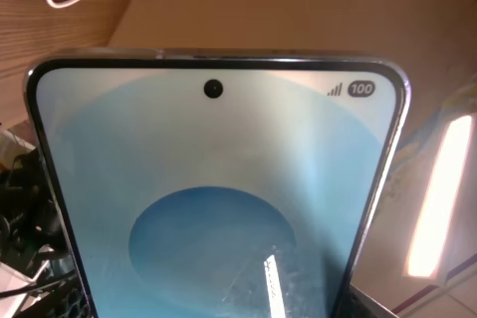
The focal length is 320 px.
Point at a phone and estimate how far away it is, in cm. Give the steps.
Position in the image: (217, 153)
Opposite edges: (57, 204), (374, 204)
Size in pixels = 374 - 57 = 317 px
Actual size ≈ 7.3 cm
Distance from the camera = focal length × actual size / size in pixels = 320 × 7.3 / 317 = 7.4 cm
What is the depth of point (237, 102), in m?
0.062
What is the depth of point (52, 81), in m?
0.062
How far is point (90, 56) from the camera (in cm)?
6.0
